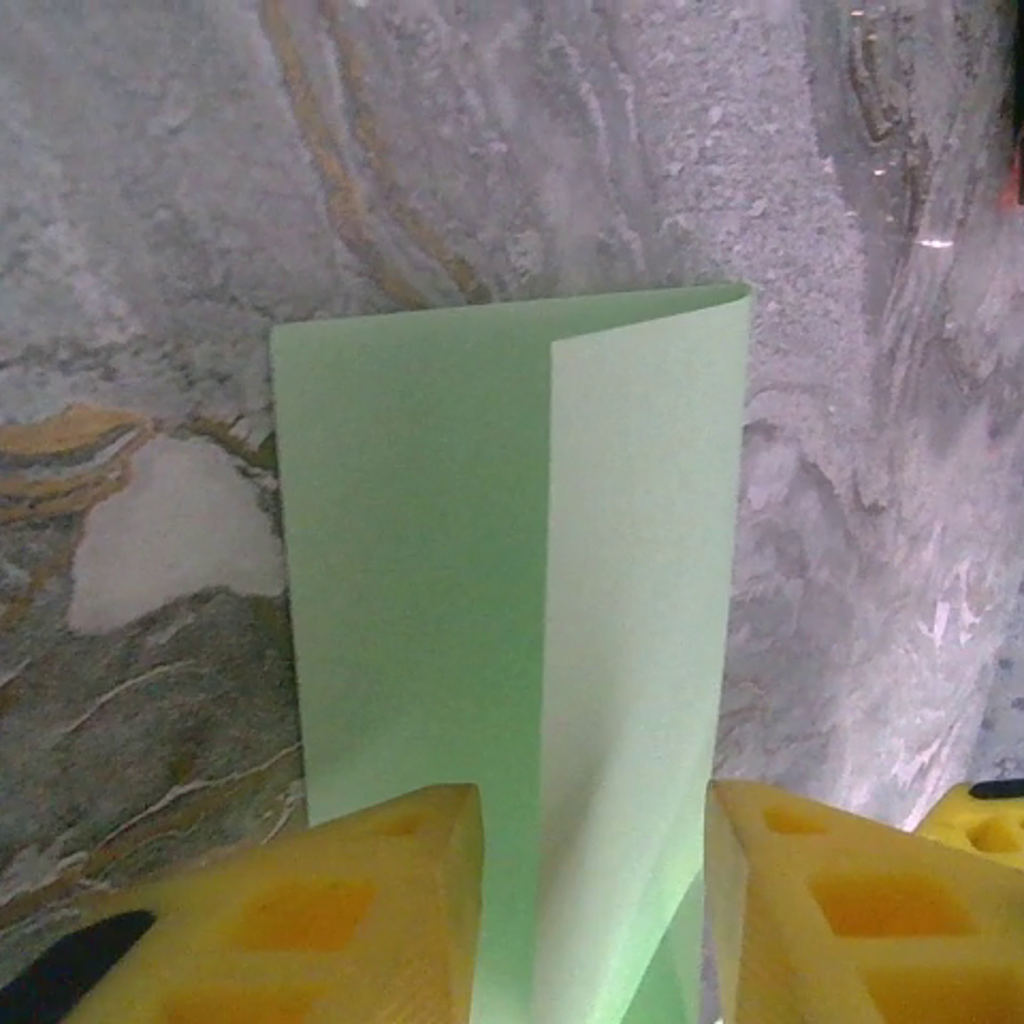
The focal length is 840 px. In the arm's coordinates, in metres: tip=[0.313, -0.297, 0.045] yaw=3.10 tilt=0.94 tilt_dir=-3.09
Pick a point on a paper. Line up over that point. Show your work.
Paper: at (504, 574)
Where the gripper would land: (542, 803)
Error right in the picture ≈ 0.000 m
Error up in the picture ≈ 0.029 m
Picture right, in the arm's axes = (cos(yaw), sin(yaw)) = (cos(3.10), sin(3.10)) = (-0.999, 0.042)
Picture up, in the arm's axes = (-sin(yaw), cos(yaw)) = (-0.042, -0.999)
Move = error right × picture right + error up × picture up = 0.000 × (-0.999, 0.042) + 0.029 × (-0.042, -0.999) = (-0.001, -0.029) m
New position = tip + move = (0.313, -0.297) + (-0.001, -0.029) = (0.312, -0.326) m
Length of the move = √((-0.001)² + (-0.029)²) = 0.029 m
Lined up to begin with (within 0.02 m)? 0.029 ≥ 0.02, so no
